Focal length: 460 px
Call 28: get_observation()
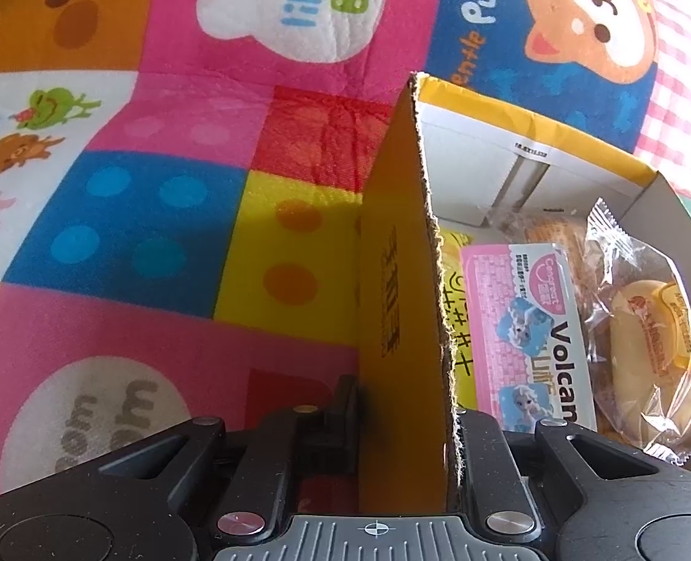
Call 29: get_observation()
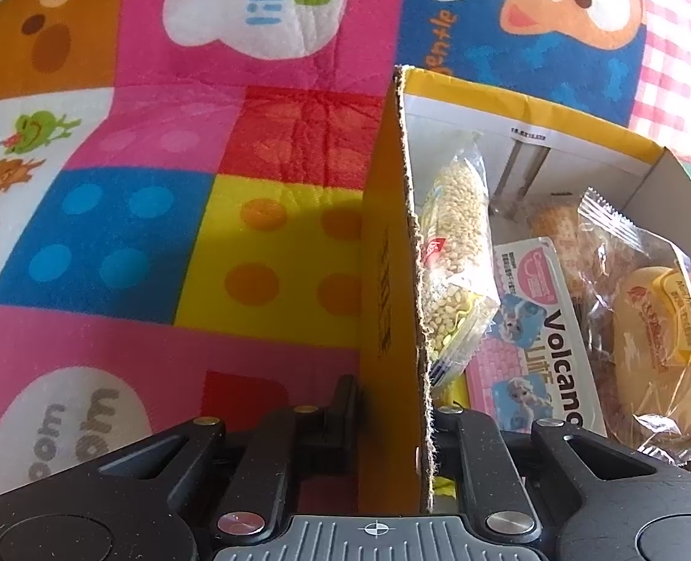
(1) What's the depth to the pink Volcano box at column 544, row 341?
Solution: 14.3 cm
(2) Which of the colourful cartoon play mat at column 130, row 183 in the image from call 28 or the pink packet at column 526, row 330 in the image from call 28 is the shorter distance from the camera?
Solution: the pink packet
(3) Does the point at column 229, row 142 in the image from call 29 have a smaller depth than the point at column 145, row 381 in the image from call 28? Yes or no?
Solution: no
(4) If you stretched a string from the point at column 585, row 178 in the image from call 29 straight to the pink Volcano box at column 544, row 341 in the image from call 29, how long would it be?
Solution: 11.2 cm
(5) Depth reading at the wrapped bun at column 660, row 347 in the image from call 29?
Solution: 12.8 cm
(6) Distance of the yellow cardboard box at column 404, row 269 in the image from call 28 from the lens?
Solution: 12.3 cm
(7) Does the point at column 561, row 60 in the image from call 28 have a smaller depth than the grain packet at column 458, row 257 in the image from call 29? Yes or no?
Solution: no
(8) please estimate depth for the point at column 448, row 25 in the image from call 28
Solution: 27.8 cm
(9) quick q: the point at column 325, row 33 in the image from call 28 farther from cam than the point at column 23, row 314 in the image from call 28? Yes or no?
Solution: yes
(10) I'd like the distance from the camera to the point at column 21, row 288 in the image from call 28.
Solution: 15.8 cm
